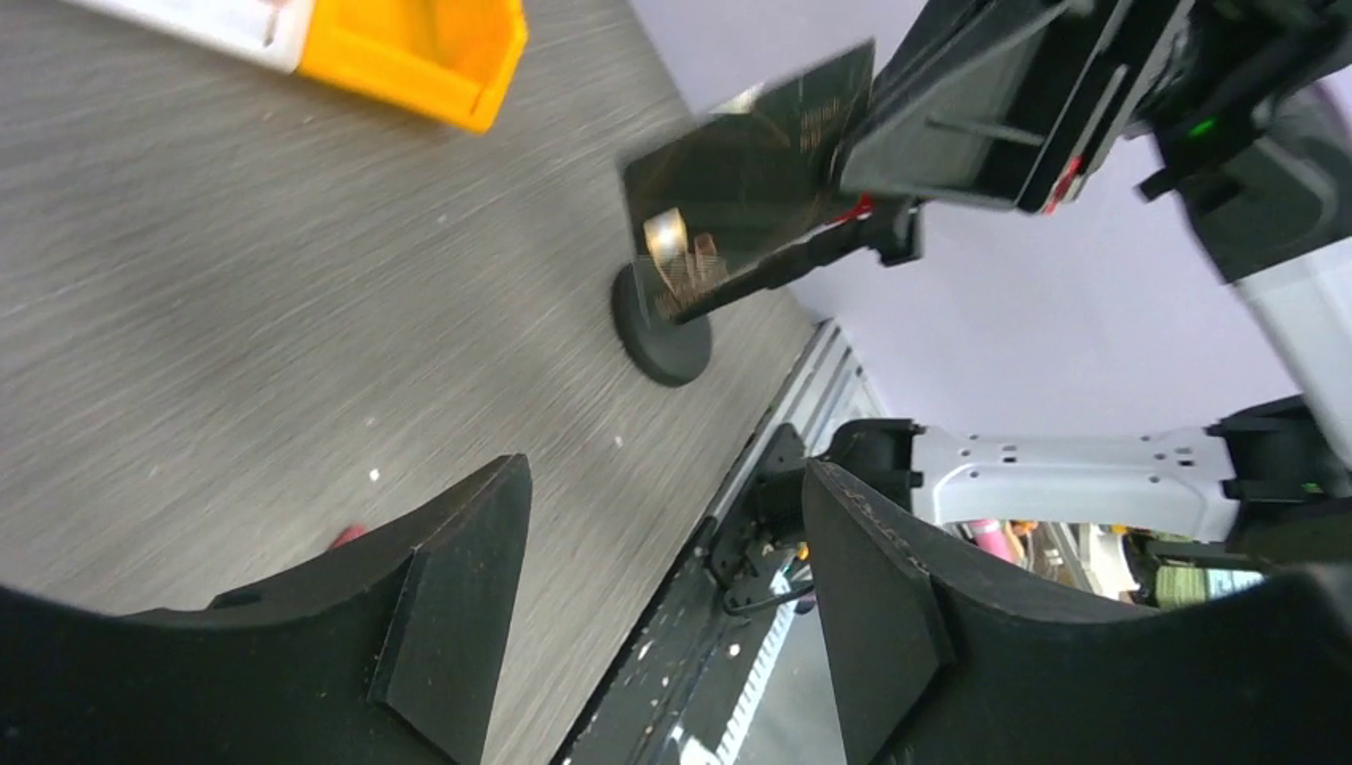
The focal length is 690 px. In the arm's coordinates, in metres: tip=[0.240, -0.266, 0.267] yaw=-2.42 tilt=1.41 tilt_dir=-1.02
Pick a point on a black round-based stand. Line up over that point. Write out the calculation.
Black round-based stand: pixel (668, 349)
Spot straight below the gripper: (253, 602)
Offset right in the image ≈ 0.249 m
Offset up in the image ≈ 0.225 m
Image right, in the arm's axes = (cos(yaw), sin(yaw)) = (cos(-2.42), sin(-2.42)) = (-0.751, -0.661)
Image up, in the arm's axes = (-sin(yaw), cos(yaw)) = (0.661, -0.751)
Move = offset right · image right + offset up · image up = 0.249 · (-0.751, -0.661) + 0.225 · (0.661, -0.751) = (-0.038, -0.334) m
Goal = tip + move = (0.240, -0.266) + (-0.038, -0.334) = (0.202, -0.600) m
Distance to move = √((-0.038)² + (-0.334)²) = 0.336 m
Lined up to begin with (within 0.02 m)? 0.336 ≥ 0.02, so no
